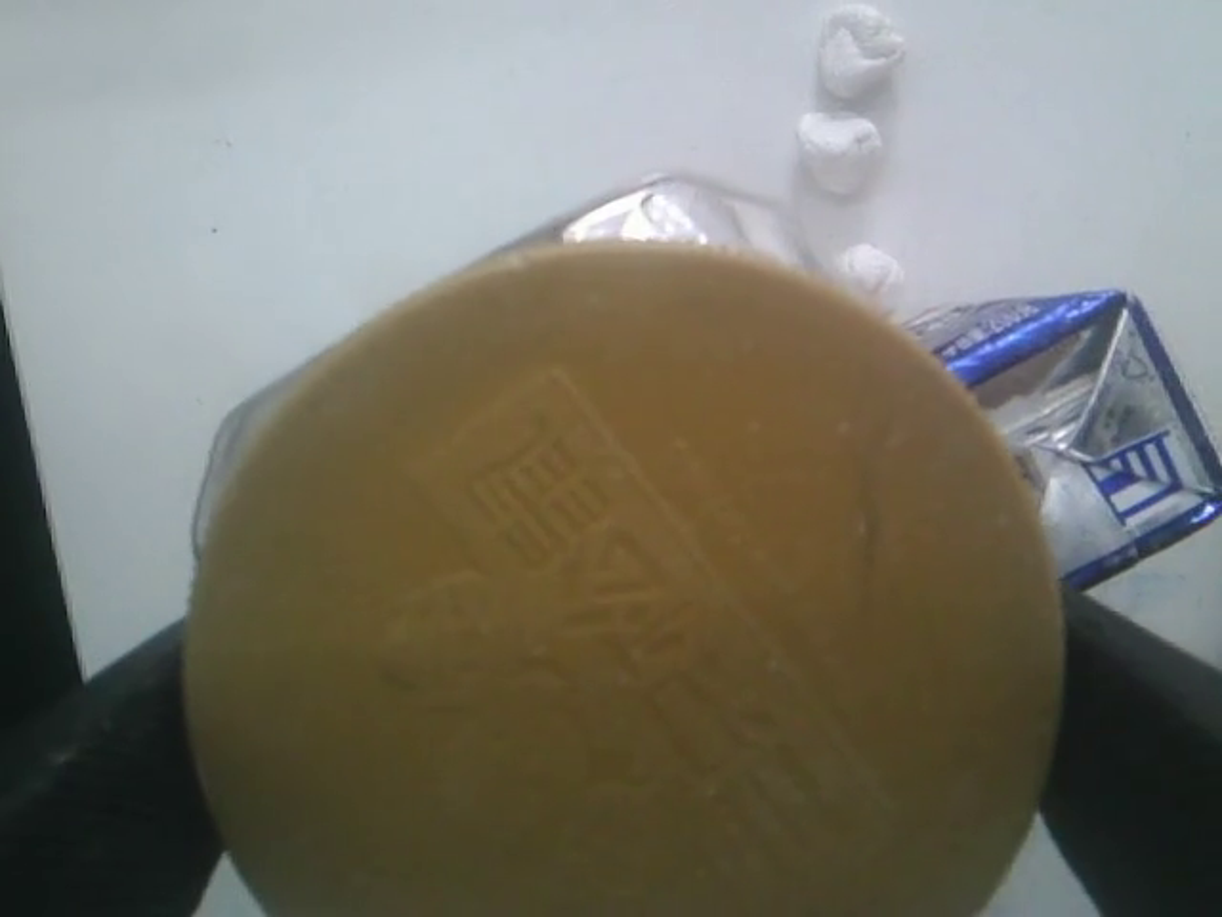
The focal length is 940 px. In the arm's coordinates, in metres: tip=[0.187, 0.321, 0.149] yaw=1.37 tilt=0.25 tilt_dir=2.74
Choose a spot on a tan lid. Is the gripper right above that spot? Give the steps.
Tan lid: at (625, 587)
Where the gripper would land: (580, 481)
Error right in the picture ≈ -0.003 m
Error up in the picture ≈ 0.023 m, ignoring height (the point only appears below the landing spot because of the viewpoint)
Picture right, in the arm's axes = (cos(yaw), sin(yaw)) = (cos(1.37), sin(1.37)) = (0.199, 0.980)
Picture up, in the arm's axes = (-sin(yaw), cos(yaw)) = (-0.980, 0.199)
Move = error right × picture right + error up × picture up = -0.003 × (0.199, 0.980) + 0.023 × (-0.980, 0.199) = (-0.023, 0.002) m
Target = tip + move = (0.187, 0.321) + (-0.023, 0.002) = (0.164, 0.323) m
Distance to move = √((-0.023)² + 0.002²) = 0.023 m
Lined up (within 0.02 m)? 0.023 ≥ 0.02, so no
